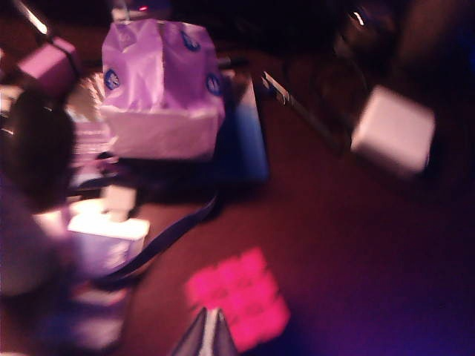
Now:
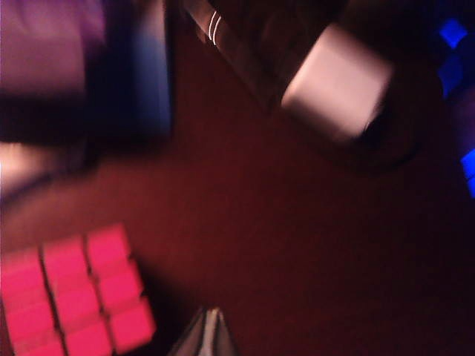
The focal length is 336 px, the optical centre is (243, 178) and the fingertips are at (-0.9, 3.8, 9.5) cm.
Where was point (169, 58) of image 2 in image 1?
[260, 120]
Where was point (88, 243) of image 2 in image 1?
[239, 258]
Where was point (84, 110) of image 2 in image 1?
[210, 169]
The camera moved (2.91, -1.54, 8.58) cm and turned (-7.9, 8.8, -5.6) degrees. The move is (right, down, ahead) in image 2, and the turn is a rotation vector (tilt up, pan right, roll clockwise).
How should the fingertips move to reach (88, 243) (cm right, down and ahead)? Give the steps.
Match in image 1: (239, 258)
Lens distortion: small
With the camera's turn undone = (239, 258) rotated by (7.9, -8.8, 5.6) degrees = (182, 208)
Shift in x = 182 - 88 = 94 px
Pixels from centre = 182 - 243 = -61 px
Depth = (focal length * move right - pixels from centre * move ahead) / shift = (336 * 2.91 - (-61) * 8.58) / 94 = (977.76 - (-523.38)) / 94 = 1501.14 / 94 = 16.0 cm
Right of the camera = (x - centre x) * depth / focal length = (88 - 243) * 16.0 / 336 = -7.4 cm
Down from the camera = (y - centre y) * depth / focal length = (243 - 178) * 16.0 / 336 = 3.1 cm
From the fingertips = (right, down, depth) - fingertips = (-7.4, 3.1, 16.0) - (-0.9, 3.8, 9.5) = (-6.5, -0.7, 6.5) cm
Is that point where the fingertips would close? no
